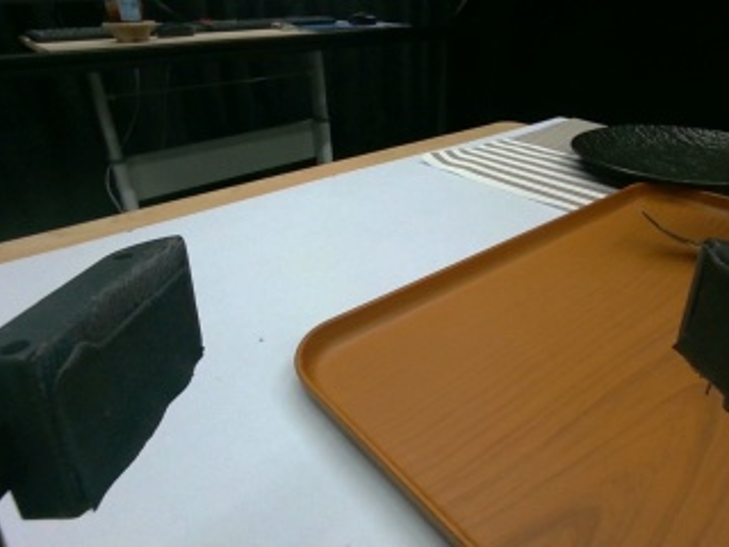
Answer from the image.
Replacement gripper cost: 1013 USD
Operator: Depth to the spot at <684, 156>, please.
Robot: About 48.7 cm from the camera.
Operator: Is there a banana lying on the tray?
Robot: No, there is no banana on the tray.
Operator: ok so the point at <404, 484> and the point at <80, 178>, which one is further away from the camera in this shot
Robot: The more distant is the point at <80, 178>.
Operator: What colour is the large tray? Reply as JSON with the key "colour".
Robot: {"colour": "brown"}
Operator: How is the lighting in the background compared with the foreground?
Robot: Much darker
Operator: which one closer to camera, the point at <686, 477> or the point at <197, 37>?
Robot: Looks like the point at <686, 477>.
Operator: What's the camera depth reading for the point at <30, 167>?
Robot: The depth is 152.2 cm.
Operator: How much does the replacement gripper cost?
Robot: 1013 USD
